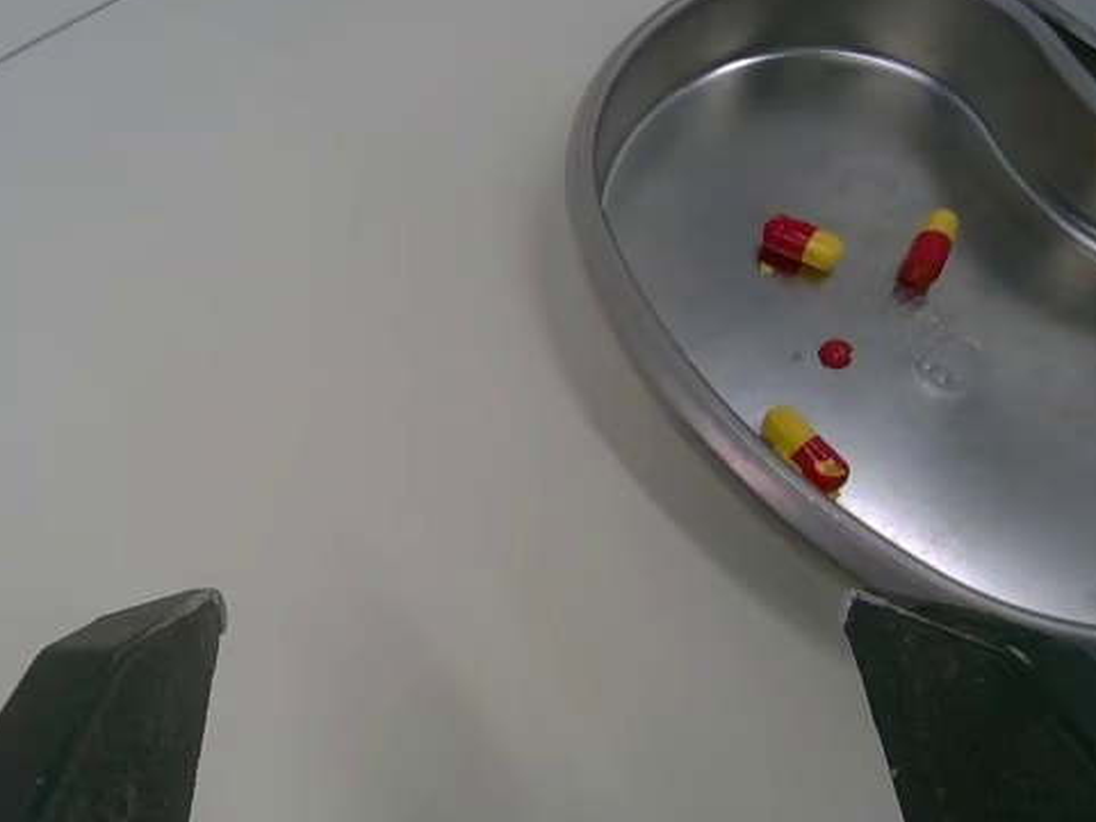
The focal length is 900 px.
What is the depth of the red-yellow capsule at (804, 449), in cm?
17.5
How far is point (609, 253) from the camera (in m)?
0.178
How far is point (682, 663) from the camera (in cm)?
16.4
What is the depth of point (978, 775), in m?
0.077
